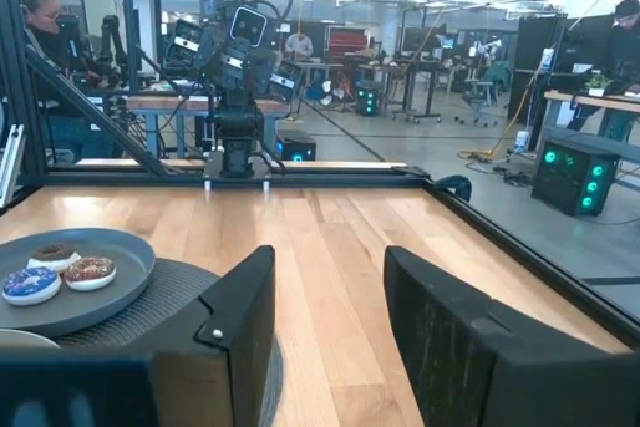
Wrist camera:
Suppose you drive the end effector forward by 20 inches. Would you still come up short of the blue-purple sprinkled mini donut? Yes or no?
Answer: No
How far left or right of the fingertips is the blue-purple sprinkled mini donut? Tell me briefly.
Answer: Best guess: 10.1 inches to the left.
Given the wrist camera frame, should the end effector be moved up or down to point directly at the blue-purple sprinkled mini donut? Tell me briefly.
Answer: Down, in its own frame.
